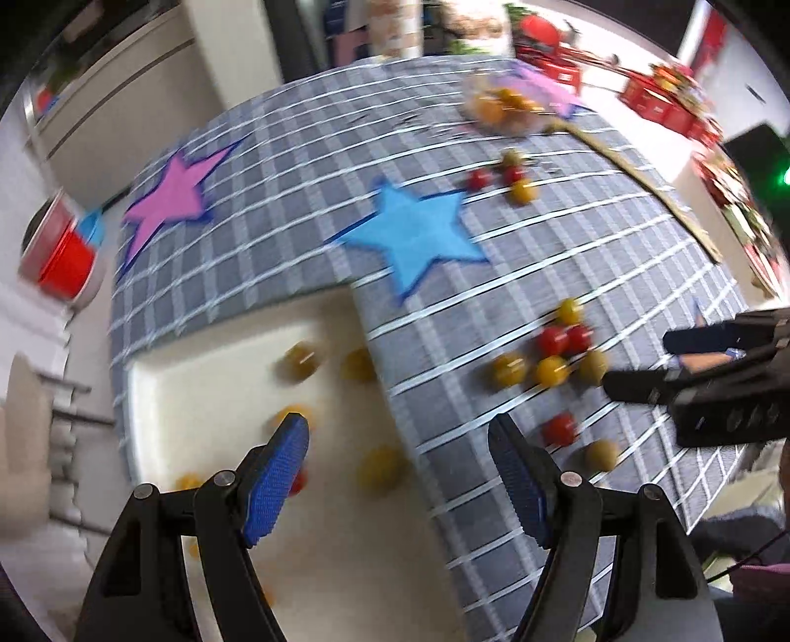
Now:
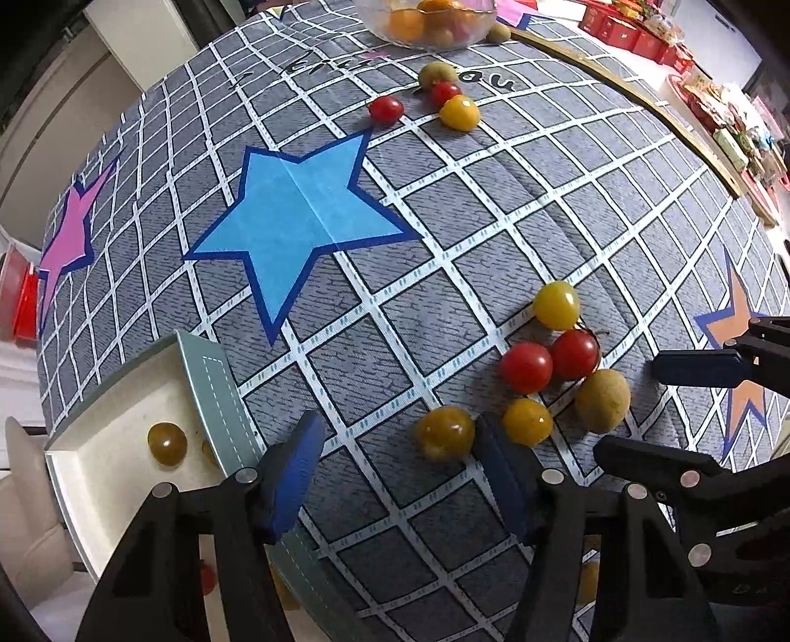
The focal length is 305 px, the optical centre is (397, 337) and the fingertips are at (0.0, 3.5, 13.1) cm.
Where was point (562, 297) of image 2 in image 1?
[573, 305]
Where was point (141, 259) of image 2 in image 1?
[276, 234]
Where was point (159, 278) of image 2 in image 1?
[296, 250]
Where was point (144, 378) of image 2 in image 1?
[286, 314]
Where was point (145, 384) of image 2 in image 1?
[286, 318]
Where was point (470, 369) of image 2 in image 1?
[518, 340]
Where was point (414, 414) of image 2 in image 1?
[486, 360]
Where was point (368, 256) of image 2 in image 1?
[462, 268]
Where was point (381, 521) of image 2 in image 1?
[464, 425]
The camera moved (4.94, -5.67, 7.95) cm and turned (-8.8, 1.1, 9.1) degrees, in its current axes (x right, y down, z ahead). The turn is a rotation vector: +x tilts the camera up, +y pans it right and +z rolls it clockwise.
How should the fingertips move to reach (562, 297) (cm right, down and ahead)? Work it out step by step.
Match in image 1: (573, 305)
Lens distortion: too large to triangulate
Depth ≈ 11.2 cm
Right of the camera ≈ 6.8 cm
Down from the camera ≈ -1.6 cm
From the fingertips = (right, down, depth) − fingertips = (6.8, -1.6, 11.2) − (0.0, 3.5, 13.1) = (6.8, -5.1, -1.9) cm
Would closing now pinch that exact spot? no
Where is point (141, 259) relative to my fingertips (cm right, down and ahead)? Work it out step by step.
Match in image 1: (276, 234)
Lens distortion: too large to triangulate
Depth ≈ 15.1 cm
Right of the camera ≈ -17.8 cm
Down from the camera ≈ -5.4 cm
From the fingertips = (right, down, depth) − fingertips = (-17.8, -5.4, 15.1) − (0.0, 3.5, 13.1) = (-17.8, -8.9, 2.0) cm
Would closing now pinch that exact spot? no
